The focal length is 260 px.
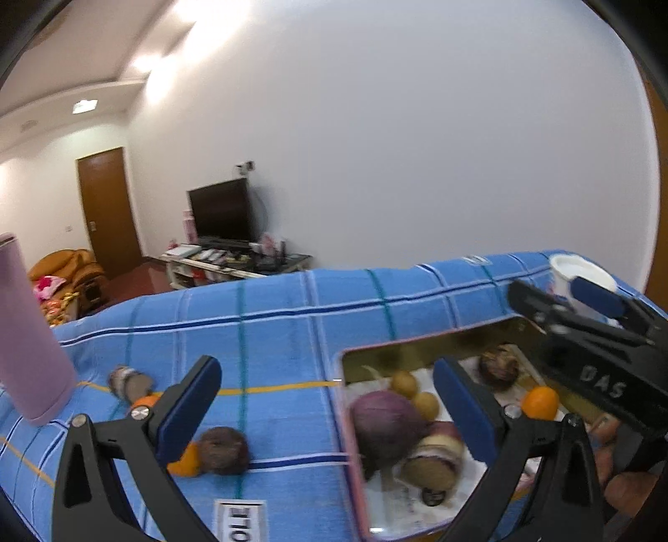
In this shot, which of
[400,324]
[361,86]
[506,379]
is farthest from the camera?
[361,86]

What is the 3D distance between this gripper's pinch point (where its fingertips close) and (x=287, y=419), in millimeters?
105

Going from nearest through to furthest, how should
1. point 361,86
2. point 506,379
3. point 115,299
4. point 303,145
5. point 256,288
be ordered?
point 506,379, point 256,288, point 361,86, point 303,145, point 115,299

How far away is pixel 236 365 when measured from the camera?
0.787ft

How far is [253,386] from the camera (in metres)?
0.225

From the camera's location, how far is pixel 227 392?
219 mm

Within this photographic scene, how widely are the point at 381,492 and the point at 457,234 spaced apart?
1.181m

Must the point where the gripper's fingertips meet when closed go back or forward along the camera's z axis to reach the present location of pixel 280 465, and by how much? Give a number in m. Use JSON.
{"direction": "forward", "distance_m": 0.021}

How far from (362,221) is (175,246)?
6.031 ft

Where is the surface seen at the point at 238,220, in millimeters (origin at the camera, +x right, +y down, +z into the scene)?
(-608, -447, 1644)

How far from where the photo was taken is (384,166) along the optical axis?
114.2 centimetres

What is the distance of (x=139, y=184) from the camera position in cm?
282.6

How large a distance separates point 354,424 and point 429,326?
6.20 inches

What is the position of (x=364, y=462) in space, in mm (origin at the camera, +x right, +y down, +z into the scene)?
(25, 117, 138)

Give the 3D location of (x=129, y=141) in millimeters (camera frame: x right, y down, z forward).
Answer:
(-3147, -2296, 2657)

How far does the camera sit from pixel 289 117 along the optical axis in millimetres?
1279

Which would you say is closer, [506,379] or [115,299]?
[506,379]

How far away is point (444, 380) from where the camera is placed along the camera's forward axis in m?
0.096

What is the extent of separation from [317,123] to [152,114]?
101.99 inches

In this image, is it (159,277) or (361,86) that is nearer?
(361,86)

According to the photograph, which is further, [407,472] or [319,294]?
[319,294]

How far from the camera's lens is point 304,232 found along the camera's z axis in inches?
61.76

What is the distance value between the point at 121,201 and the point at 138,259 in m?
1.029

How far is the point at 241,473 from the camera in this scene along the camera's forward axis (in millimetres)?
143

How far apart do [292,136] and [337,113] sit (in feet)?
1.080

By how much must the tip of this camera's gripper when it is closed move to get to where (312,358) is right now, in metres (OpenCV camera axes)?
(-0.015, 0.038, 0.117)

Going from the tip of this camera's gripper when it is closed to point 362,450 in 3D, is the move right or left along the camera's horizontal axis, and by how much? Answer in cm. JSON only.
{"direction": "right", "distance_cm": 2.2}
